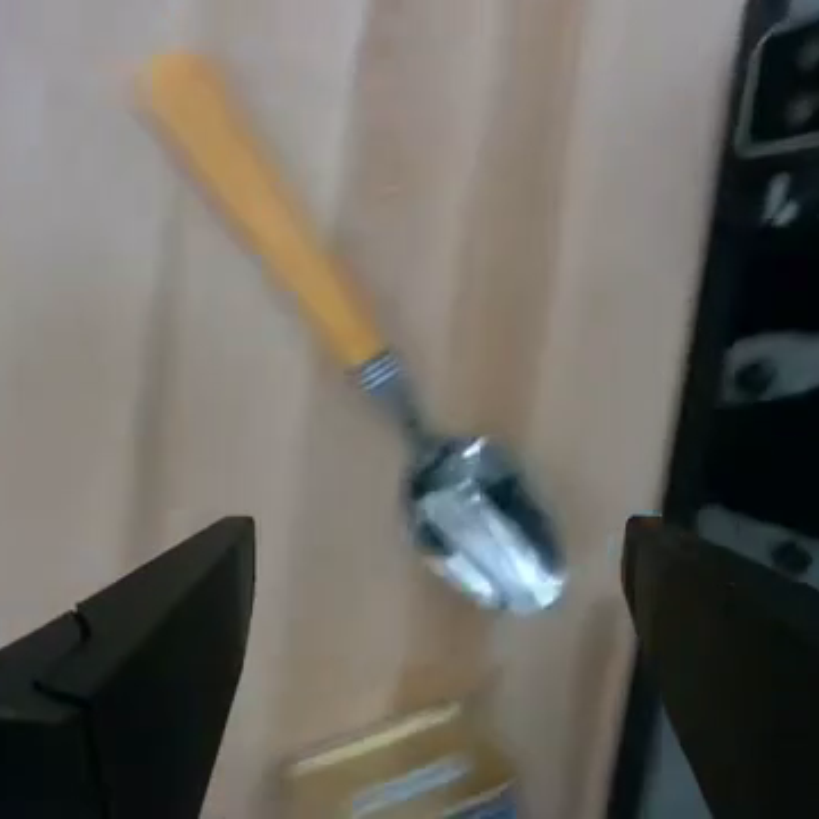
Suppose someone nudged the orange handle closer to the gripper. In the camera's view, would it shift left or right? right
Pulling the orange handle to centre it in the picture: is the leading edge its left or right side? right
